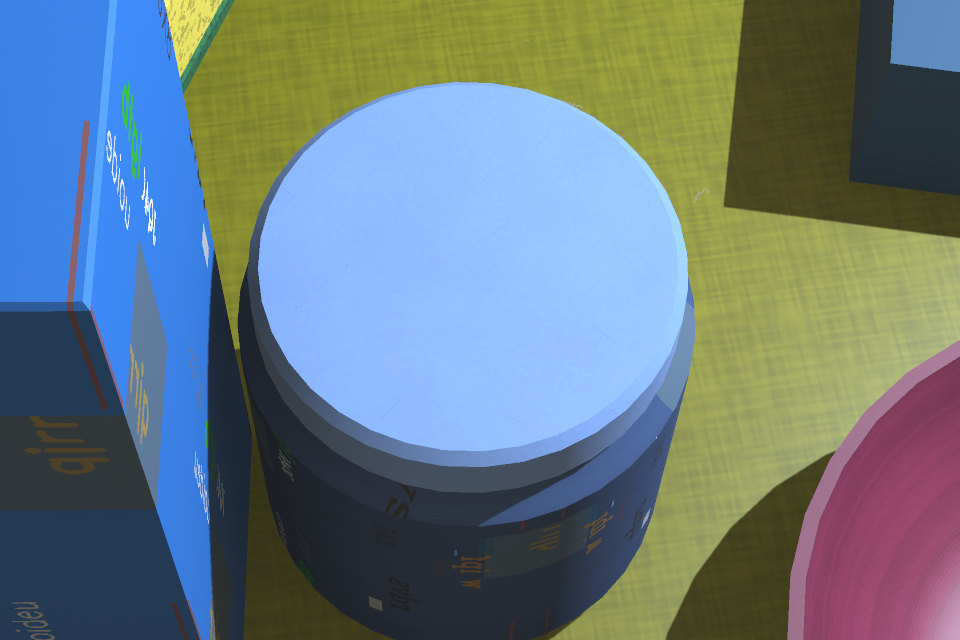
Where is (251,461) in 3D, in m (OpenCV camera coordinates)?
(-0.049, 0.031, 0.424)

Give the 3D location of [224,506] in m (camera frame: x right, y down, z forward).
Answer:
(-0.048, 0.035, 0.369)

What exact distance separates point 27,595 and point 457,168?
105mm

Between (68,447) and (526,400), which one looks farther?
(526,400)

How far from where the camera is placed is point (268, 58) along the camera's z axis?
473 mm

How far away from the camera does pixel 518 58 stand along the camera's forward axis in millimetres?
475

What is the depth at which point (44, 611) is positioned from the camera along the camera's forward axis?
0.32 m

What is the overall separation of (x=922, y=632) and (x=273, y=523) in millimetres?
137

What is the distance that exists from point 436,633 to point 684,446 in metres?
0.07

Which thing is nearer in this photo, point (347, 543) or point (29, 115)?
point (29, 115)

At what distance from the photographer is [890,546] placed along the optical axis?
1.319ft

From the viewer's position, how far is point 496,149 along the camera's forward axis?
35.1cm

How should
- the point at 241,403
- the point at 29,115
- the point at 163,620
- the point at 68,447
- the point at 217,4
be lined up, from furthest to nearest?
1. the point at 217,4
2. the point at 241,403
3. the point at 163,620
4. the point at 68,447
5. the point at 29,115

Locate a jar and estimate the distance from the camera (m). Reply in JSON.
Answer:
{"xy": [465, 359], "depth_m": 0.331}

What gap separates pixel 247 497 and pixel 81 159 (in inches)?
7.49

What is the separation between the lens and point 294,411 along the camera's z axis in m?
0.34

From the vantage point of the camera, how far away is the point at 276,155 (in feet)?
1.51

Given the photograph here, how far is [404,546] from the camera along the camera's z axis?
0.35 metres
